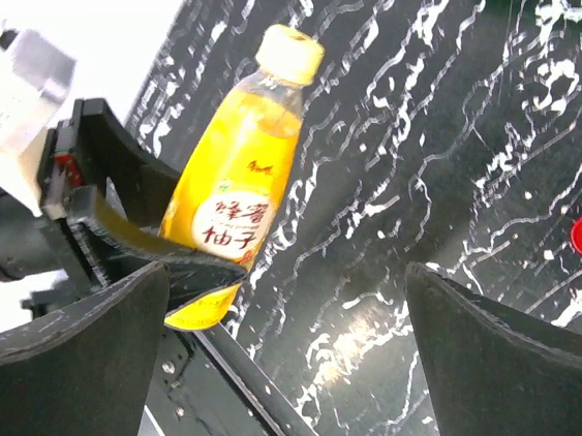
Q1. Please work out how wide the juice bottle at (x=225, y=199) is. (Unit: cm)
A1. Roughly 5.1 centimetres.

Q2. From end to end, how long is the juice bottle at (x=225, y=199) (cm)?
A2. My estimate is 13.5 centimetres.

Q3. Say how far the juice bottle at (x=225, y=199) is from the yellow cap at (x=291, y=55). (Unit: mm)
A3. approx 84 millimetres

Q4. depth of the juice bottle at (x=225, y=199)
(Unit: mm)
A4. Roughly 229 millimetres from the viewpoint.

